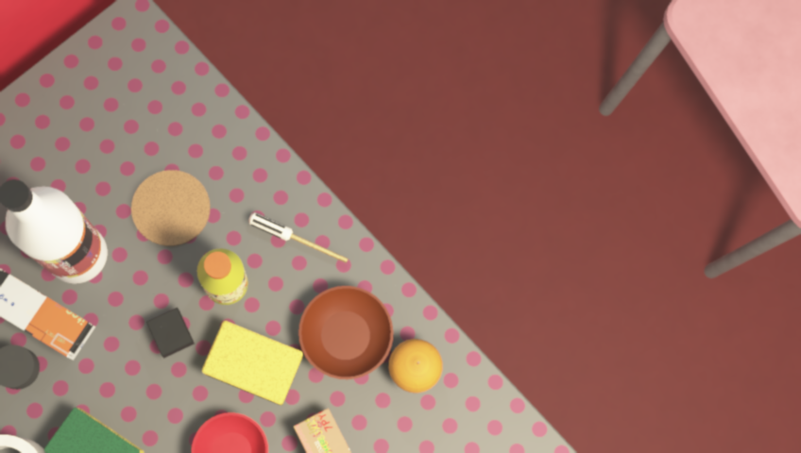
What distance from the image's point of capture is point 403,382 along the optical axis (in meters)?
1.351

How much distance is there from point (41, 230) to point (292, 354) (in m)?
0.340

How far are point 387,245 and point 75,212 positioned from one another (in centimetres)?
97.3

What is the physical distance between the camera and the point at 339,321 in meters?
1.406

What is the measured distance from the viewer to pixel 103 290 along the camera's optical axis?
4.584 ft

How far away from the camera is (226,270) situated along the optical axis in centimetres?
128.6

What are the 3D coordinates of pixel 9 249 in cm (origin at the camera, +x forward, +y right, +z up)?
(140.0, -48.8, -2.9)

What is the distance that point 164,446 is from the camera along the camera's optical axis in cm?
136.1

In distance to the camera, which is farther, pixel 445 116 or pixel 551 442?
pixel 445 116

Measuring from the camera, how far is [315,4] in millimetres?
2238

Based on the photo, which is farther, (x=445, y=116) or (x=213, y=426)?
(x=445, y=116)

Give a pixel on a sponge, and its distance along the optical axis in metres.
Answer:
[252,362], 1.355 metres

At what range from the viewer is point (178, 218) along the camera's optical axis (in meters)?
1.420

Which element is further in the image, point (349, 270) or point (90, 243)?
point (349, 270)

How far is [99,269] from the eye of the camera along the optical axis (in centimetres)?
139.4

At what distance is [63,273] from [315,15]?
41.28 inches

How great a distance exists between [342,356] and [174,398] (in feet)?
0.696

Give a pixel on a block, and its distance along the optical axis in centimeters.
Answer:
(170, 332), 136.9 centimeters

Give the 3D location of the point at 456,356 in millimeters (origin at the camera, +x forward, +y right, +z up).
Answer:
(1412, 71, -164)
